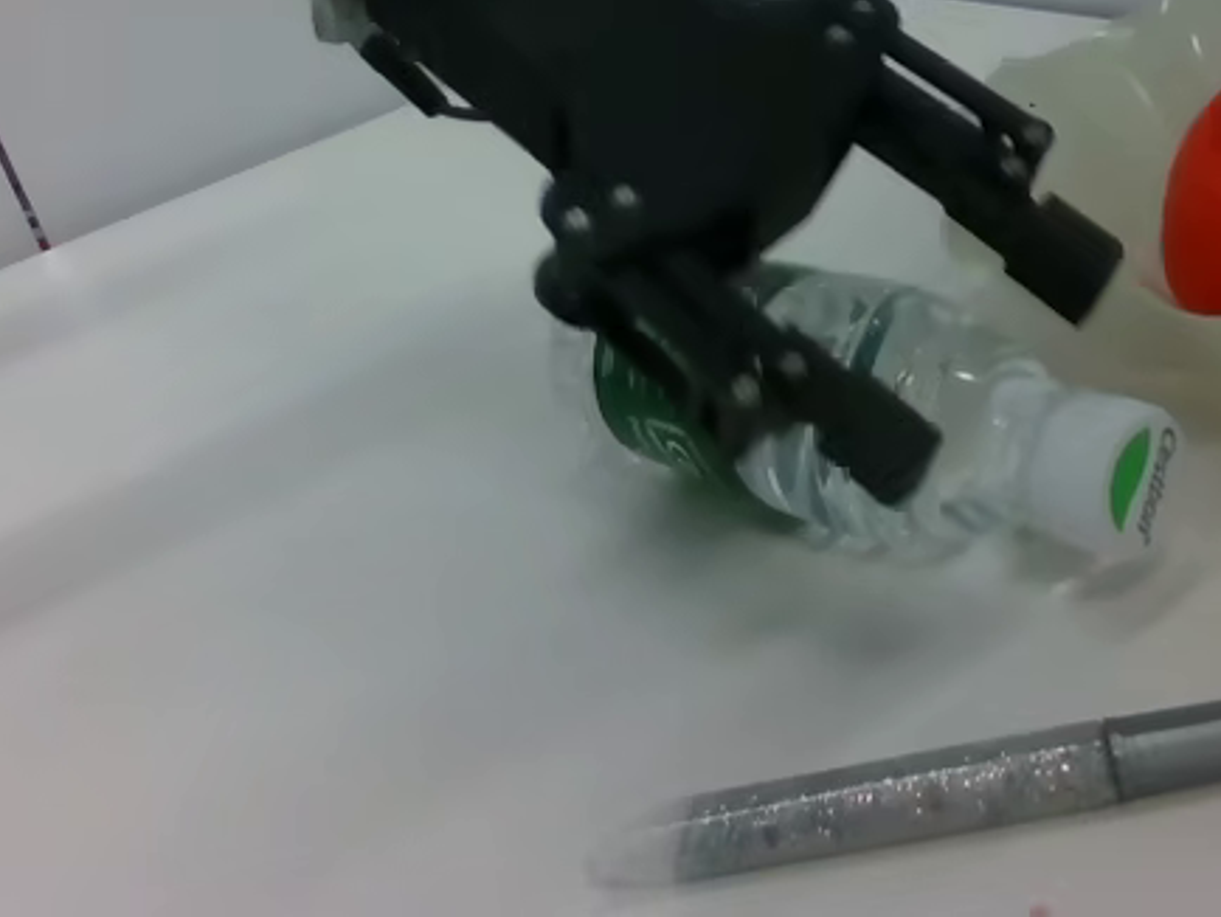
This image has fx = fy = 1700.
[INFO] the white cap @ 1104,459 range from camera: 0.339 m
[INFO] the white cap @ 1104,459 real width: 0.026 m
